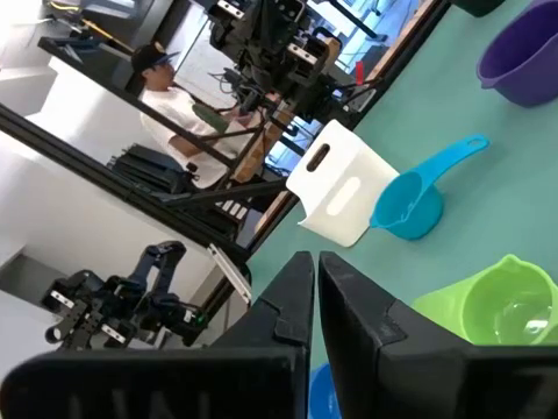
Across the image, toward the green cup @ (x=506, y=307), which way does the light blue cup @ (x=416, y=214) need to go? Left or right?
A) left
B) right
Answer: B) right
In comparison to the green cup @ (x=506, y=307), how is the light blue cup @ (x=416, y=214) placed relative to the camera: farther or closer?
A) closer
B) farther
Answer: B) farther
The green cup @ (x=506, y=307) is the goal: which vertical direction on screen gets the light blue cup @ (x=416, y=214) there?
A) up
B) down
Answer: B) down
